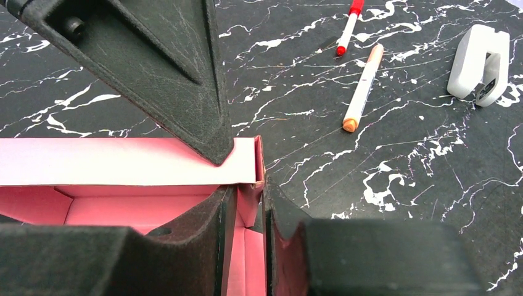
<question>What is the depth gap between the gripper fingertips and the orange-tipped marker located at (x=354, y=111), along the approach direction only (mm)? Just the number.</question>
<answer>93</answer>
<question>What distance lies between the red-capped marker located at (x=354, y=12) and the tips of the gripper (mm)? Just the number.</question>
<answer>278</answer>
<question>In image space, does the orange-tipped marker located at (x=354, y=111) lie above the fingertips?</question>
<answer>yes</answer>
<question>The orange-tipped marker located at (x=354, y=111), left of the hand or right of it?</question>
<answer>right</answer>
